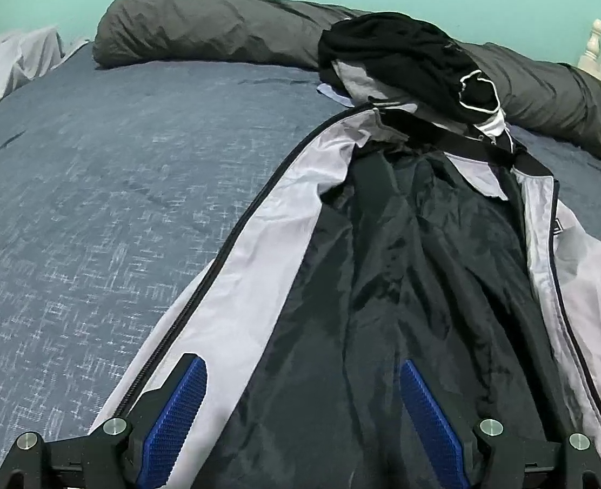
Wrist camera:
Which has the larger depth value, the light grey zip jacket at pixel 279,245 or the rolled dark grey duvet at pixel 214,26? Answer in JSON.
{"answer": "rolled dark grey duvet"}
How far away from the viewer does pixel 242,29 sit? In cm, please. Answer in JSON.
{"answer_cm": 70.8}
how far past pixel 175,309 is the blue-grey bedspread at pixel 47,235, depth-wise
In cm, please. Answer in JSON.
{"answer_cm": 5.0}
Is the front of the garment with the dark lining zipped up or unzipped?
Unzipped and spread open
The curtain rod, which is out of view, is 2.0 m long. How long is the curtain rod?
The curtain rod is 2.0 m long.
How far off is pixel 585,344 from whoever took this picture? In cm, please. Answer in JSON.
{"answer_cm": 19.6}
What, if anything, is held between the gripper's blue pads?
The gripper isn't holding anything between its pads.
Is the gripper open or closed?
The gripper is open.
